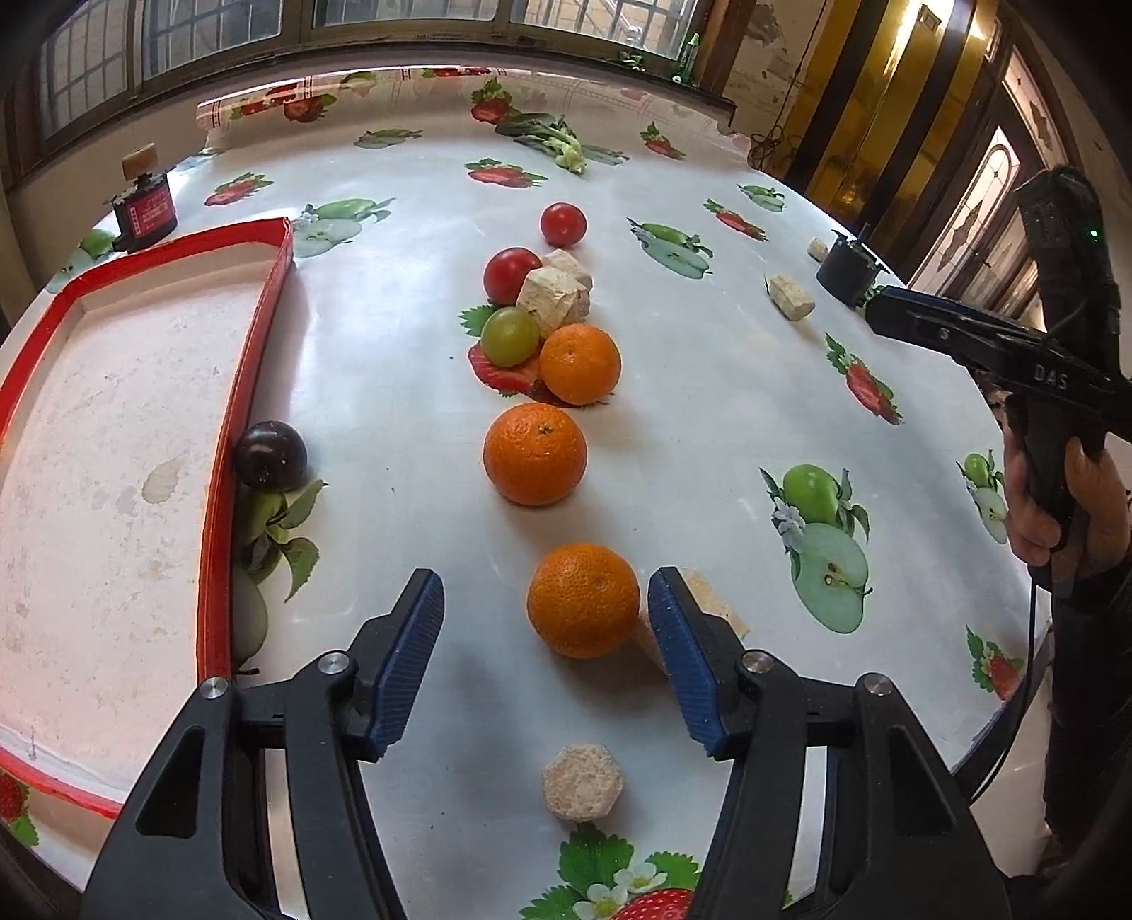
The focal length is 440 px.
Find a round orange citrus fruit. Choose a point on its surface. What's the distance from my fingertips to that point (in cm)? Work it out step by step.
Where the fingertips would meet: at (543, 578), depth ≈ 13.1 cm
Round orange citrus fruit: at (579, 359), depth ≈ 17.4 cm
Forward = object depth − fingertip depth = 17.4 − 13.1 = 4.3 cm
Right of the fingertips ≈ 1.5 cm
Down from the fingertips ≈ -7.8 cm
Distance = √(forward² + right² + down²) = √(4.3² + 1.5² + (-7.8)²) = 9.0 cm
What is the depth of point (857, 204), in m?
0.97
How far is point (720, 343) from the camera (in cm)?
24.9
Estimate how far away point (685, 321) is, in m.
0.25
